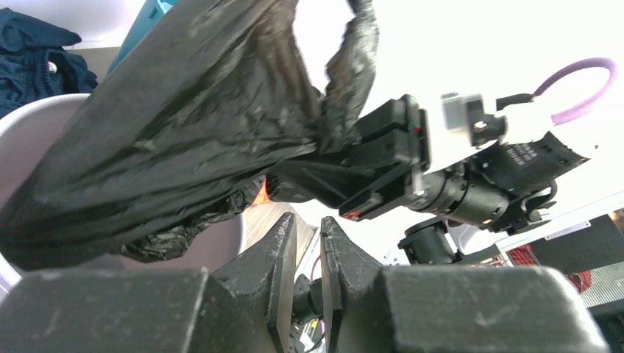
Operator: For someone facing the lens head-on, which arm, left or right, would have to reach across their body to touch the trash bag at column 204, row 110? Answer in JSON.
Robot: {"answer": "left"}
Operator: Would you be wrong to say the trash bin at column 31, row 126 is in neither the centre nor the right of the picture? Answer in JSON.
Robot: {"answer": "no"}
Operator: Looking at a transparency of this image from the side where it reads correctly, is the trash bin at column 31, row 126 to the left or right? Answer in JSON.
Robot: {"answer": "left"}
